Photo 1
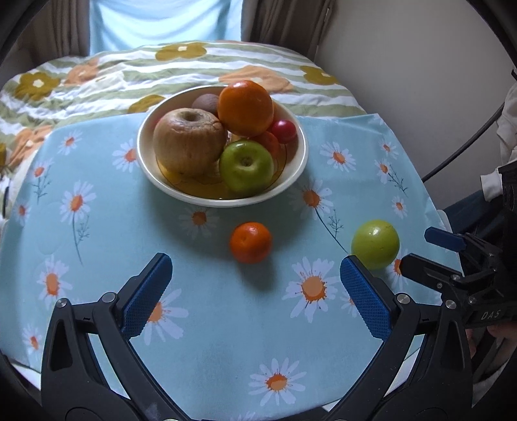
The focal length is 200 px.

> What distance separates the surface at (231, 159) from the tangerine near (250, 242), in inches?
About 2.8in.
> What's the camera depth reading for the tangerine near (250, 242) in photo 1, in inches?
Depth: 6.2in.
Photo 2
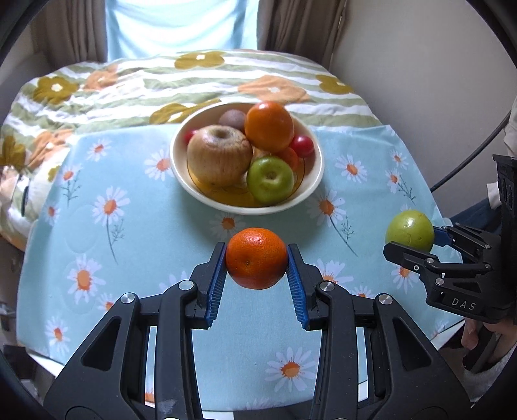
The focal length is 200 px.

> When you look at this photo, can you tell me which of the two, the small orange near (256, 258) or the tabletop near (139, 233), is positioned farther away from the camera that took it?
The tabletop sits farther back.
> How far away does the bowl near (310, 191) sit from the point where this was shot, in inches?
It's 8.4in away.
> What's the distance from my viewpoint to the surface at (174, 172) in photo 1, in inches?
The depth is 6.9in.
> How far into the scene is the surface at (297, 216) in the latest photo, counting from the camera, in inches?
Maybe 9.3in.
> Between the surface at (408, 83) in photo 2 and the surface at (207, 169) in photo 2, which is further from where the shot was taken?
The surface at (408, 83) in photo 2 is further.
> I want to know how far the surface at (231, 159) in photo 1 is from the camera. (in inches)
6.6in from the camera.
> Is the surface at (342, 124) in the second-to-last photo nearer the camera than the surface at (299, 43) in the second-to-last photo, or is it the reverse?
The surface at (342, 124) in the second-to-last photo, it seems.
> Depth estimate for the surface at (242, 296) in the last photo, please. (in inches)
I'd say 7.1in.
